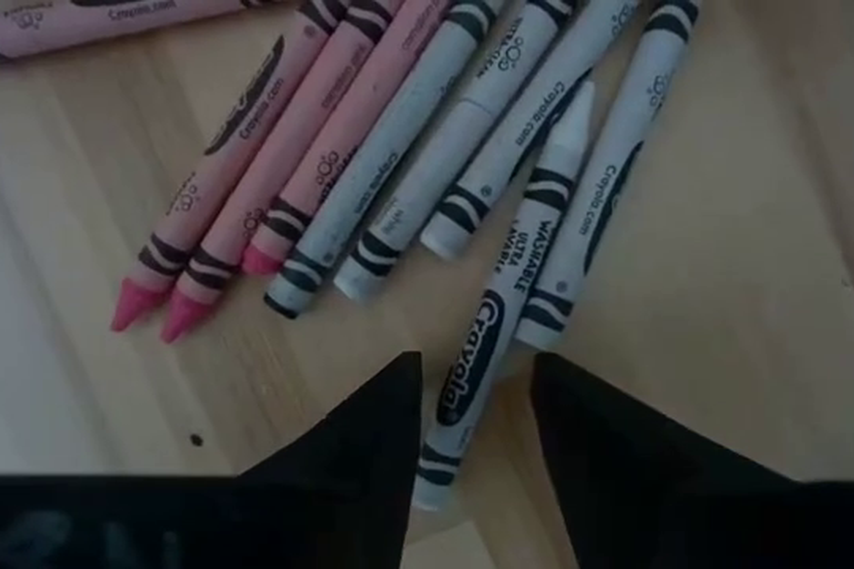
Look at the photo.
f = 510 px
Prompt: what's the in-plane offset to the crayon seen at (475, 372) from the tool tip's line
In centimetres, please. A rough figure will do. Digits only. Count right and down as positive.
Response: +0, -1

